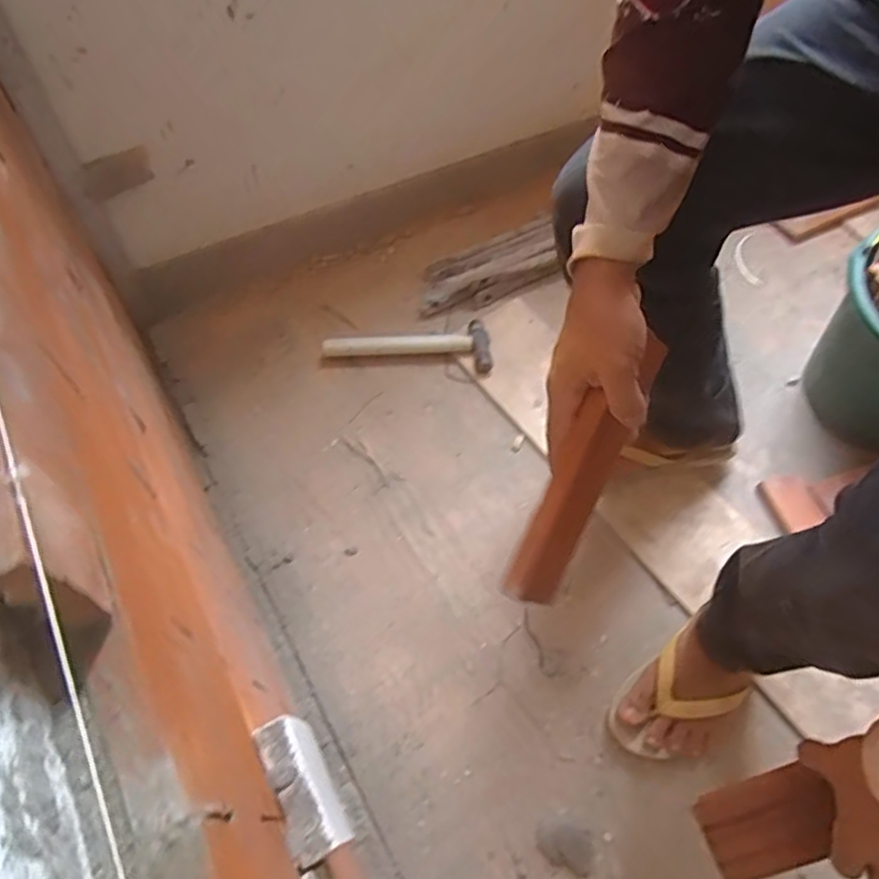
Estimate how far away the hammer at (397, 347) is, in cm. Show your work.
Opposite edges: (322, 342), (493, 361)
Actual size parallel to the image plane ≈ 26.6 cm
Size in the image = sqrt((493 - 322)^2 + (361 - 342)^2) = 172 px
Focal length ≈ 650 px
Depth = focal length * actual size / size in the image = 650 * 26.6 / 172 = 100.5 cm
